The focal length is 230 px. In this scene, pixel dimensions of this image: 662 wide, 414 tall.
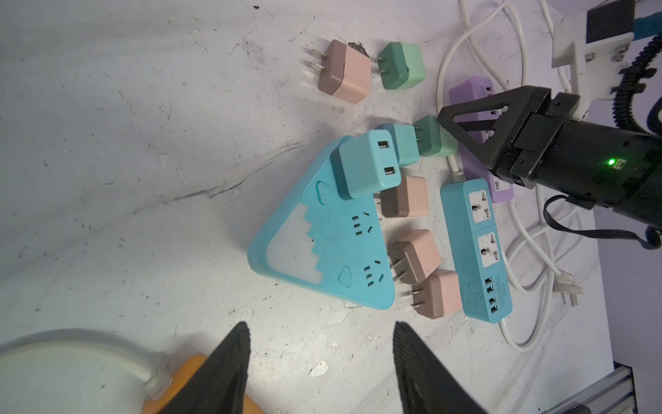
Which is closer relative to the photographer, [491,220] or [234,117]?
[234,117]

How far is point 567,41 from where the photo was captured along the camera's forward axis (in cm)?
20.5

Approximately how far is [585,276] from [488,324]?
0.31 meters

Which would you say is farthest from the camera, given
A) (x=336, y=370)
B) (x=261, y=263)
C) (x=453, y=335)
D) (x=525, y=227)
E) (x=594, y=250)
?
(x=594, y=250)

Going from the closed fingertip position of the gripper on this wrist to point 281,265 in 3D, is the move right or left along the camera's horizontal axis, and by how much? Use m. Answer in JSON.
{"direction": "left", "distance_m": 0.030}

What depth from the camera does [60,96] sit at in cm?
15.7

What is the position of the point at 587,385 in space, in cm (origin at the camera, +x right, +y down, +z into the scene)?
(45.3, 29.5, 40.4)

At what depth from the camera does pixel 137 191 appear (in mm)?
169

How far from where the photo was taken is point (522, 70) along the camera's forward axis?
42.7 centimetres

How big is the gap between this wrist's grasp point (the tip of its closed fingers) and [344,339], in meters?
0.15

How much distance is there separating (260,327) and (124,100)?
0.631ft

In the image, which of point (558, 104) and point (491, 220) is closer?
point (558, 104)

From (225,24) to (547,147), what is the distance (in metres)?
0.29

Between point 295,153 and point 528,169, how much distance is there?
20.4 cm

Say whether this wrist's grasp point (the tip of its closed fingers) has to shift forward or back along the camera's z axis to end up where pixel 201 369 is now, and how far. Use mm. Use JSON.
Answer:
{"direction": "back", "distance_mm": 25}

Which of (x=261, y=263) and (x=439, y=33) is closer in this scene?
(x=261, y=263)

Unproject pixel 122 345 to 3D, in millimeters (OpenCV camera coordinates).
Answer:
(-138, 89, 156)

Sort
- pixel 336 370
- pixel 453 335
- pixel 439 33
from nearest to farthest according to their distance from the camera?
pixel 336 370
pixel 453 335
pixel 439 33

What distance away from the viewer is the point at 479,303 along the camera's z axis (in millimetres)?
274

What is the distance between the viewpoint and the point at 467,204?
0.897 feet

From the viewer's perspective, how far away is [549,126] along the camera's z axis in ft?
0.63

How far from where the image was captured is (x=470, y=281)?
280 millimetres

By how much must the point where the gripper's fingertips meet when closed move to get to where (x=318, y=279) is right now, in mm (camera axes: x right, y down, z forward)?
(-6, 1, 77)

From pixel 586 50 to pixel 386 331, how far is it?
29.6 centimetres

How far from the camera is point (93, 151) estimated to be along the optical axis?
161mm

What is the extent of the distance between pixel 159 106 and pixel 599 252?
786 millimetres

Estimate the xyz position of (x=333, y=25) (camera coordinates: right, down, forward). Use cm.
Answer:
(0.7, -18.3, 25.7)
